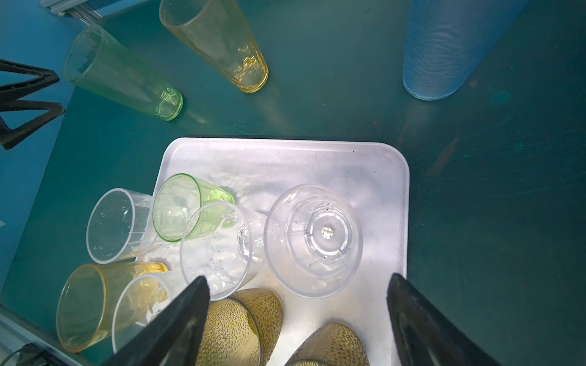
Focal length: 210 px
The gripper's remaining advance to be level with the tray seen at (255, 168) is 214 mm.
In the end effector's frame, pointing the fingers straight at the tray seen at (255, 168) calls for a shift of 58 mm left and 41 mm down.
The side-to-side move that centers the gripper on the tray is 58 mm left.
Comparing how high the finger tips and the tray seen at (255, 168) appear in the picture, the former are lower.
